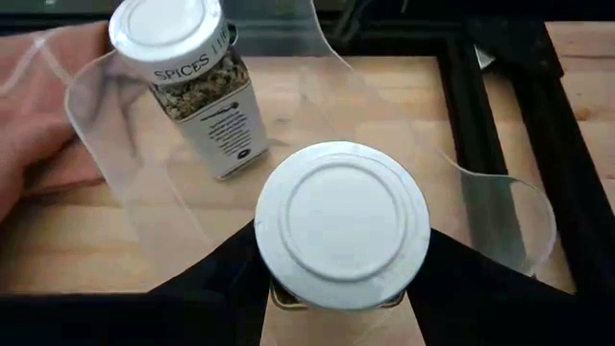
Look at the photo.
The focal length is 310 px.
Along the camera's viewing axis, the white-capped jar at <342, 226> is 8 centimeters out.
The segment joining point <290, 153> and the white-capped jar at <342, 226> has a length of 15 centimeters.
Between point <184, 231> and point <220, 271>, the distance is 15 centimeters.
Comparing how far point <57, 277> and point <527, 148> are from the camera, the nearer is point <57, 277>.
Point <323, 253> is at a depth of 8 centimeters.
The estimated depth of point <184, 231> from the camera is 20 centimeters.
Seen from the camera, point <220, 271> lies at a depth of 7 centimeters.
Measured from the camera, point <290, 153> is 22 centimeters away.
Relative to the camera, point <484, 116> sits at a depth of 21 centimeters.
